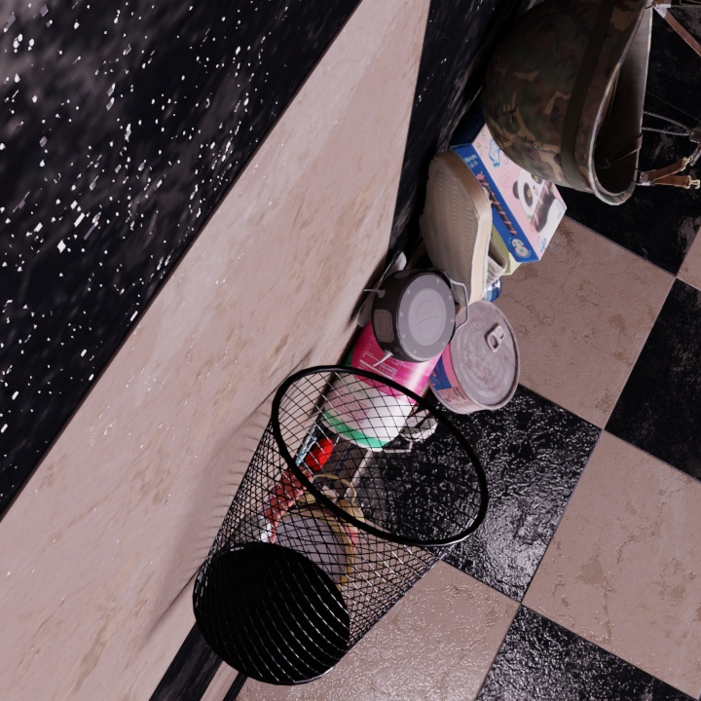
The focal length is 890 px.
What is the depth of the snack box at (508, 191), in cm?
92.3
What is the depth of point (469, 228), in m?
0.870
